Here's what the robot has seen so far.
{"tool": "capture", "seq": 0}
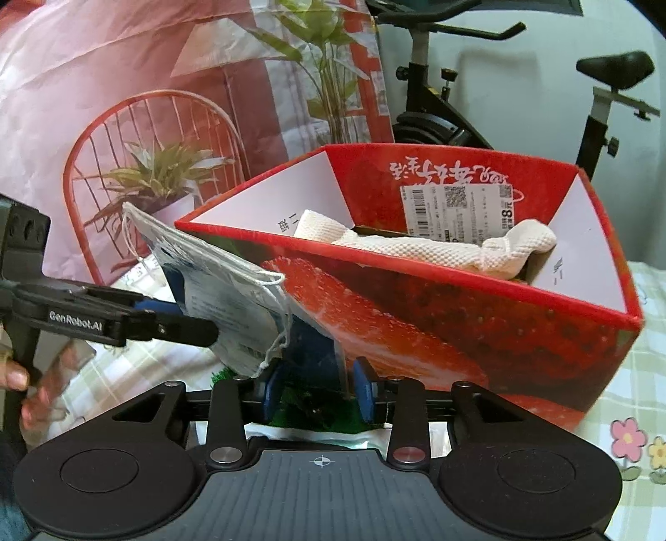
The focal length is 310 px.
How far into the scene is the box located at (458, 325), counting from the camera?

around 5.0 inches

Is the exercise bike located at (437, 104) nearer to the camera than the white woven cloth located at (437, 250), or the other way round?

the white woven cloth

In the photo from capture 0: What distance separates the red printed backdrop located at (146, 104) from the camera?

around 19.0 inches

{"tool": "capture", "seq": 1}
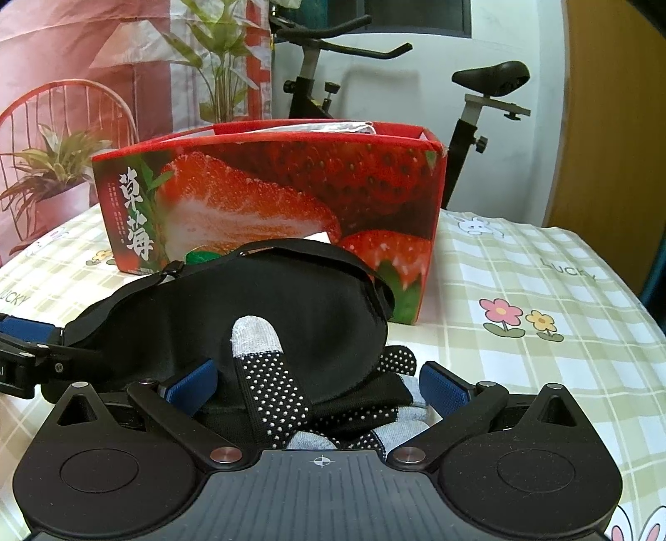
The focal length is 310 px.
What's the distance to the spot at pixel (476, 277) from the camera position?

around 11.2 inches

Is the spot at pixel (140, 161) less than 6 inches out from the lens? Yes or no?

no

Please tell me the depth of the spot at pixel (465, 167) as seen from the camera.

around 42.0 inches

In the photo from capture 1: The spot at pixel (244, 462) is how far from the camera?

around 2.1 inches

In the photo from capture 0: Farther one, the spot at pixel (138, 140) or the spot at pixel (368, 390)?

the spot at pixel (138, 140)

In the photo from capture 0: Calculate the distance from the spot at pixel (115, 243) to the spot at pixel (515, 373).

around 27.7 inches

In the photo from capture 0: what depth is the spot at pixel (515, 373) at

around 4.8 inches

